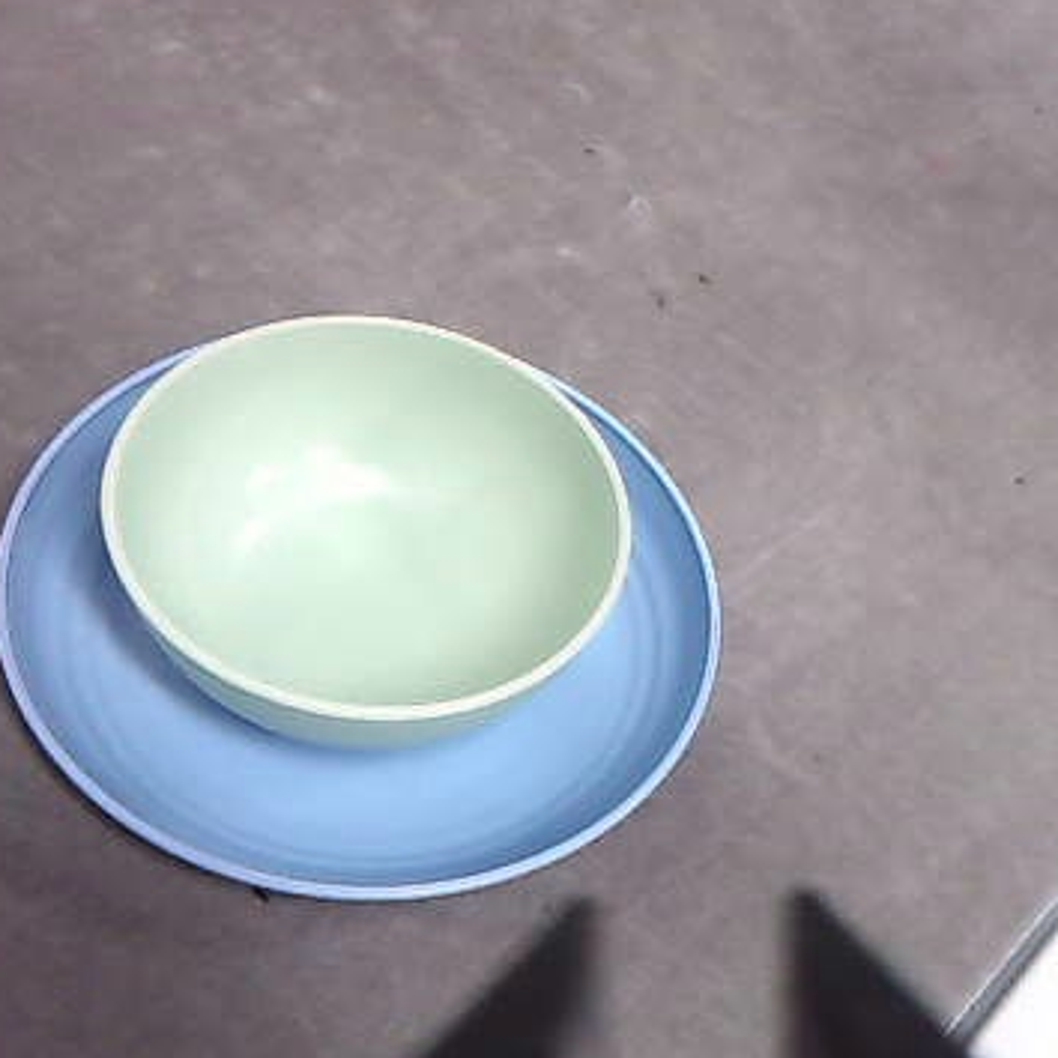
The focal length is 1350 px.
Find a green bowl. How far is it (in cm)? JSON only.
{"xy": [366, 518], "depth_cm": 43.0}
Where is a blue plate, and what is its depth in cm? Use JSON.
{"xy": [458, 814], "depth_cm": 38.2}
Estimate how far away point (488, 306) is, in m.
0.504
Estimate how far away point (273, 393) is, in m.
0.410
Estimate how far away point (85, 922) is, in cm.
34.1
